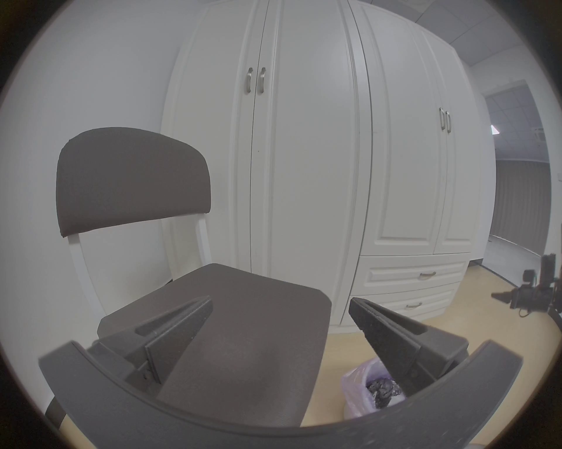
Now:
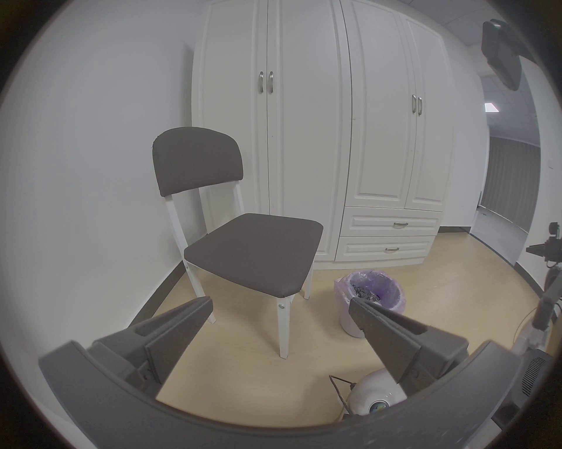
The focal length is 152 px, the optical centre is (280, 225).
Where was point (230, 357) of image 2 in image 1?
out of view
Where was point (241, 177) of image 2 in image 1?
[207, 209]
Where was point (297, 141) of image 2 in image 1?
[294, 160]
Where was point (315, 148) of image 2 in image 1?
[321, 170]
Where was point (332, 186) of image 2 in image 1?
[344, 228]
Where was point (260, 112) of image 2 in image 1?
[245, 118]
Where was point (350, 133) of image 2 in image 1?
[371, 151]
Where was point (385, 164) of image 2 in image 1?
[414, 195]
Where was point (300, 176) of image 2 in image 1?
[297, 212]
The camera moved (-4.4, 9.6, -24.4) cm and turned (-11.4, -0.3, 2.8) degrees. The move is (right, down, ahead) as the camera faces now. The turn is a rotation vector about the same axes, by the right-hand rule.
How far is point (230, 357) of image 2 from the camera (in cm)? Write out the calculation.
In image 1: out of view, so can't triangulate
Depth by eye ~ 46.7 cm
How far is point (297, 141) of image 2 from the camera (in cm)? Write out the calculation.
In image 1: (294, 160)
Lens distortion: too large to triangulate
Depth by eye ~ 65.2 cm
